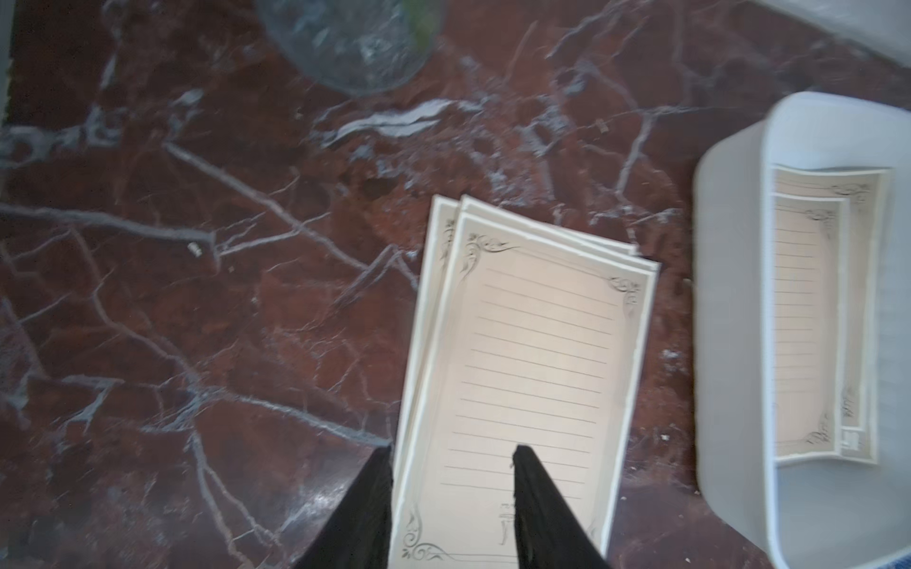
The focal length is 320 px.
sideways offset the white storage box at pixel (823,512) vs gripper
(A) left by 0.35 m
(B) right by 0.35 m
(B)
Forward distance along the approach axis, fingertips to the white storage box at pixel (823,512)?
(A) 0.11 m
(B) 0.21 m
(A)
Homework: in the wrist camera image, how far above or below the gripper axis is the white storage box at pixel (823,512)?
(A) down by 0.23 m
(B) up by 0.23 m
(A)
